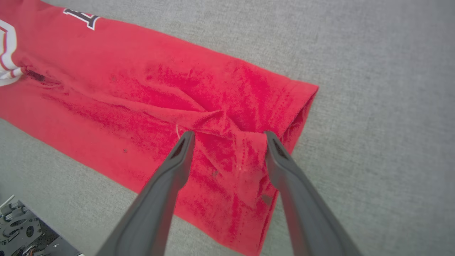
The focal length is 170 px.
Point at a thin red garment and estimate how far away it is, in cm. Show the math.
Position in the image: (121, 86)
Opposite edges: (111, 178), (162, 33)
Apparent size = √((162 − 111)² + (178 − 33)²) = 154 px
Physical size ≈ 14.0 cm
Depth = focal length × physical size / apparent size = 170 × 14.0 / 154 = 15.5 cm
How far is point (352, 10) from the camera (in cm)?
15.0
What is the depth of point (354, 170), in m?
0.119
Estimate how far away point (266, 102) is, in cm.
12.7
